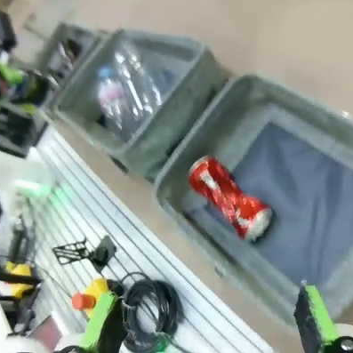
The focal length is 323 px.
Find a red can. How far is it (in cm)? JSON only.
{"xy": [228, 200], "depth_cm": 41.2}
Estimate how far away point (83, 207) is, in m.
0.840
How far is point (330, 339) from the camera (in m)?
0.099
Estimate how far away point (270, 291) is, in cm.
39.3
